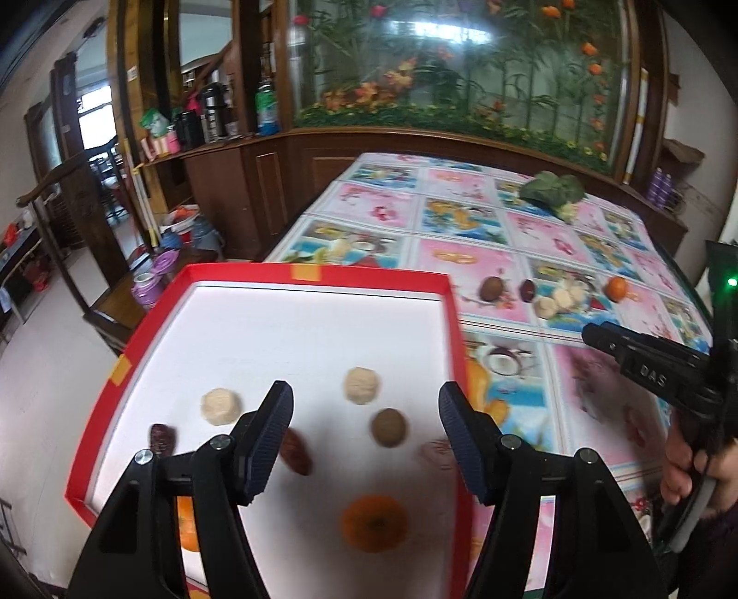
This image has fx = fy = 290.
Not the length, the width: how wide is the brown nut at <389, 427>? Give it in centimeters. 2.1 cm
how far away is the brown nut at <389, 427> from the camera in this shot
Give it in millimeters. 148 mm
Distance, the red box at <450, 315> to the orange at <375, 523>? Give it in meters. 0.156 m
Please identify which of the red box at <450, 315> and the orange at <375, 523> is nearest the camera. the orange
